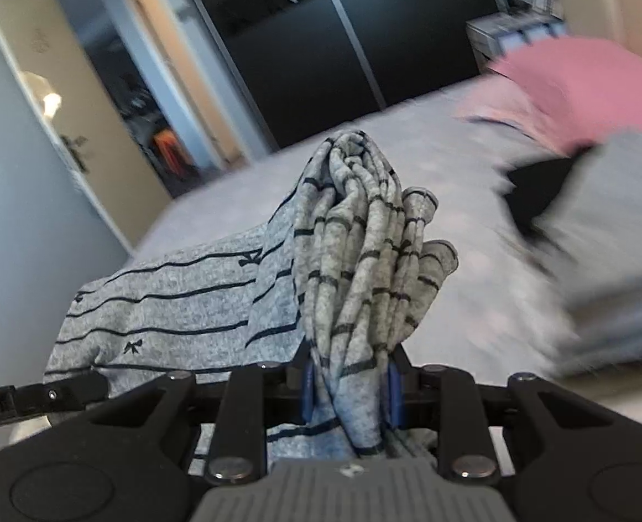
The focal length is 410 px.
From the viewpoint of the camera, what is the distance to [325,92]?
2389 mm

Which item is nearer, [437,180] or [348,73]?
[437,180]

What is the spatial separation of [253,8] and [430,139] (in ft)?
5.417

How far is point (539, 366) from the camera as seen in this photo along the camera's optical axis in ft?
1.601

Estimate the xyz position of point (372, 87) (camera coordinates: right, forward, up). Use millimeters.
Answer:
(305, 2352, 1058)

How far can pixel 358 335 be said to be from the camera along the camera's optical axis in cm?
11.3

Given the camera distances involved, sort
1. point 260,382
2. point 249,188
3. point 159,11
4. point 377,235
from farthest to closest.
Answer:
1. point 159,11
2. point 249,188
3. point 377,235
4. point 260,382

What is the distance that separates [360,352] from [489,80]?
1.239 meters

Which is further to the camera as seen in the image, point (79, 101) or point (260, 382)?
point (79, 101)

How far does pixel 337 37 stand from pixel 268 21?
0.426 meters

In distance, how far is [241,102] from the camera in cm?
242.2

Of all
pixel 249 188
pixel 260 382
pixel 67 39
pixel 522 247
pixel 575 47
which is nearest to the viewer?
pixel 260 382

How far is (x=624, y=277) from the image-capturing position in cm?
32.0

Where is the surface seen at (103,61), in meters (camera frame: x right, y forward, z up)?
(-2.141, 3.252, 1.881)

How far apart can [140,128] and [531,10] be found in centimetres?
355.5

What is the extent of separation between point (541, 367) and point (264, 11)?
94.30 inches

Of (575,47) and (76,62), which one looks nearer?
(575,47)

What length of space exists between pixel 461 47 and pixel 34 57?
2.567 m

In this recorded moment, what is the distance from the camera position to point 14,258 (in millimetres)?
1645

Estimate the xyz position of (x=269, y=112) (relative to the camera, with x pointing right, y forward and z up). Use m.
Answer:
(-0.334, 2.478, 0.928)

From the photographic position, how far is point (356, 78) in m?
2.327

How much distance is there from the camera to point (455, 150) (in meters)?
1.055

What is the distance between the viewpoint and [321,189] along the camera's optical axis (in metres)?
0.147
